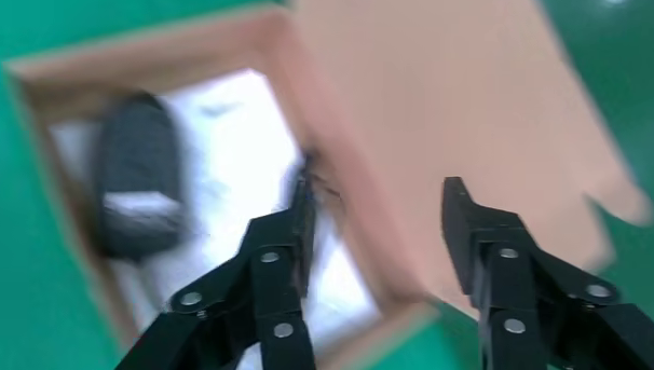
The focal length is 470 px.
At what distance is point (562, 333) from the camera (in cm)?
10.4

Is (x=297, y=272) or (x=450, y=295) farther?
(x=450, y=295)

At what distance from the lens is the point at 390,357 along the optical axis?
1.197 ft

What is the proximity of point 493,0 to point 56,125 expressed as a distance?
0.372m

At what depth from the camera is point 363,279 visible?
364mm

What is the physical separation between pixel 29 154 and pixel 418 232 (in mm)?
265

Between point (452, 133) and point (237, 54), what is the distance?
0.180 m

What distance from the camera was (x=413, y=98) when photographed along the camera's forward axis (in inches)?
14.47

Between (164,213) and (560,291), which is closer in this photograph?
(560,291)

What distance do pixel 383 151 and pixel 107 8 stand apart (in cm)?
23.2

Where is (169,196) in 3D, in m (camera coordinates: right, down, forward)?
(-0.101, 0.008, 0.309)

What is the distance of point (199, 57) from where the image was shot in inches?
13.78

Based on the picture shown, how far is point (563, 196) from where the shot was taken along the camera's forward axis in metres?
0.404

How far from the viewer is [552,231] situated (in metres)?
0.390

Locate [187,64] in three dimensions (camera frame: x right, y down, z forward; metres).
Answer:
(-0.101, -0.088, 0.349)

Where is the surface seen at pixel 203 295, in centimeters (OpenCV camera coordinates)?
(-2.7, 2.4, 10.6)

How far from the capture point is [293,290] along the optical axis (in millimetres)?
105

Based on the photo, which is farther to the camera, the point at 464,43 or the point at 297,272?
the point at 464,43

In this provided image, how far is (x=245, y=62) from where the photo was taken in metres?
0.376

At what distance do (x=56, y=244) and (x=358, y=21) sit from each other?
26.3 cm

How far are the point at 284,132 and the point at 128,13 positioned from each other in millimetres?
146
